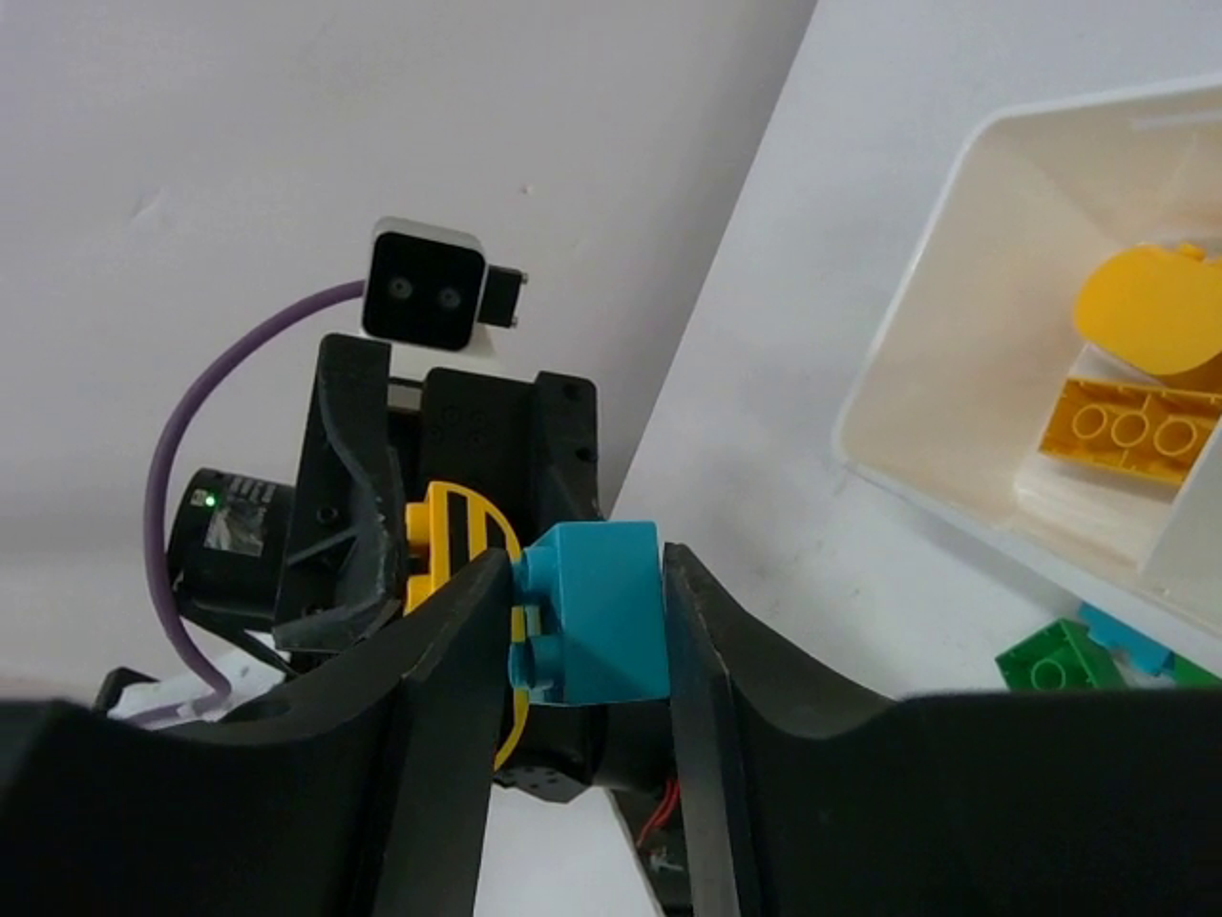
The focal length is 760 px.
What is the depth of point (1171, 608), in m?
0.19
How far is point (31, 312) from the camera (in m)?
0.56
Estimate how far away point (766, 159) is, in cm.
62.6
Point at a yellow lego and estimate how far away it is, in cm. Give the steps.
Location: (1142, 430)
Endpoints: (1122, 471), (1140, 387)
Size in pixels = sqrt((1140 - 1122)^2 + (471 - 387)^2) = 86 px
Real size: about 3.2 cm
Depth = focal length * real size / size in pixels = 760 * 3.2 / 86 = 28.3 cm
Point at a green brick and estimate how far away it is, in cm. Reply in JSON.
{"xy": [1058, 658], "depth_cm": 27.1}
